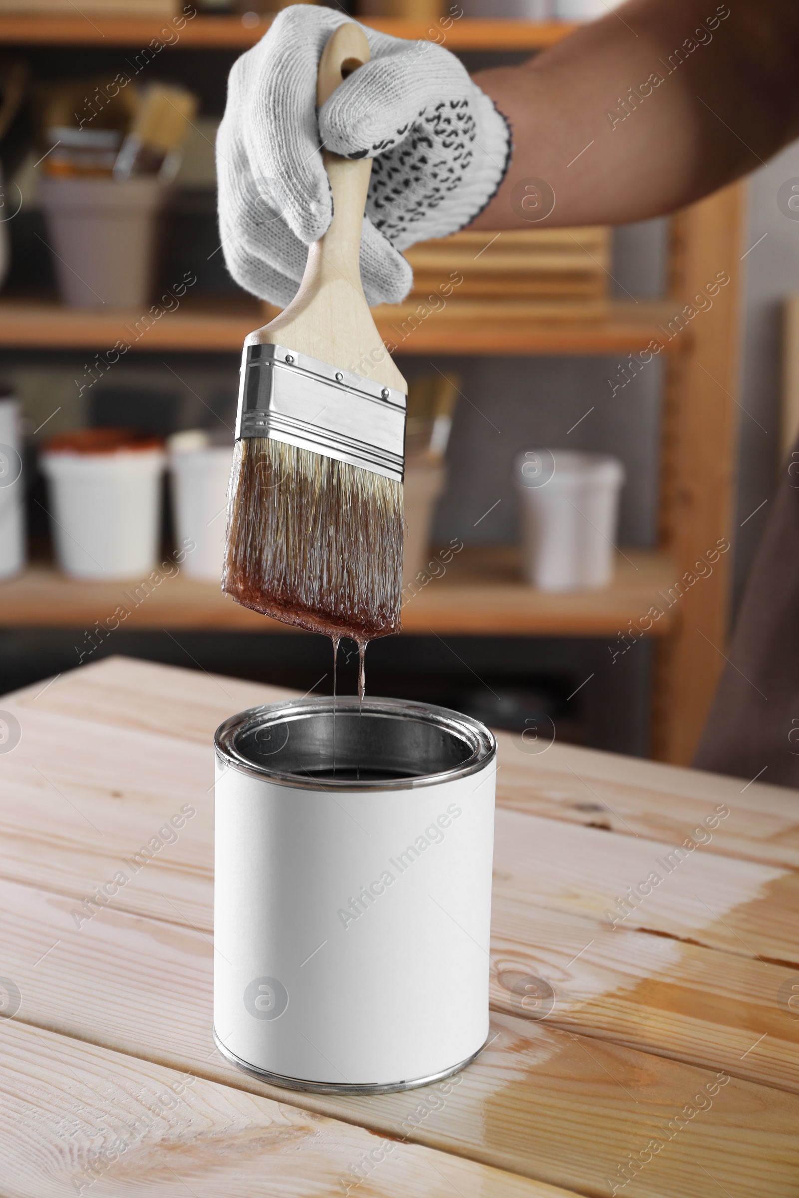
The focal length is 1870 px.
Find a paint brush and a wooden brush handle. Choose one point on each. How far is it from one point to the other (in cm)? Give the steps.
Paint brush: pixel (322, 430), depth ≈ 69.5 cm
Wooden brush handle: pixel (335, 252), depth ≈ 72.5 cm
Offset in the image plane ≈ 7.2 cm
Depth offset = 72.5 − 69.5 = 3.0 cm
Straight-line distance = √(offset in the image plane² + depth offset²) = √(7.2² + 3.0²) = 7.8 cm
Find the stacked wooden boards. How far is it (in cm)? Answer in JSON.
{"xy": [509, 276], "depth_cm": 168.5}
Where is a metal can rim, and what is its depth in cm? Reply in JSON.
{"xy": [347, 705], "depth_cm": 73.2}
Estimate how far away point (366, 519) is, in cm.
71.1
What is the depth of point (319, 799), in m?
0.656
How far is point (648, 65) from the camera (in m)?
1.026
